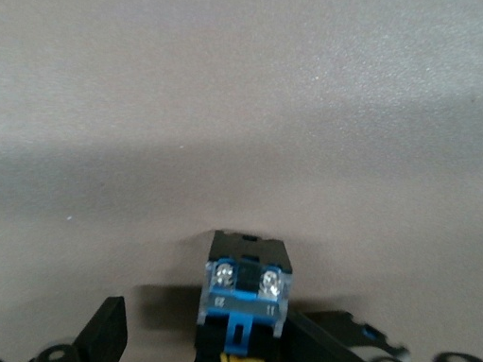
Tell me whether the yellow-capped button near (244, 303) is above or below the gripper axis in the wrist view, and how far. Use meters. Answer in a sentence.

According to the wrist camera, the yellow-capped button near (244, 303) sits relative to the claw's center line at 0.023 meters up.

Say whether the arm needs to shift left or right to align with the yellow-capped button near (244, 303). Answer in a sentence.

The yellow-capped button near (244, 303) is positioned to the gripper's right.

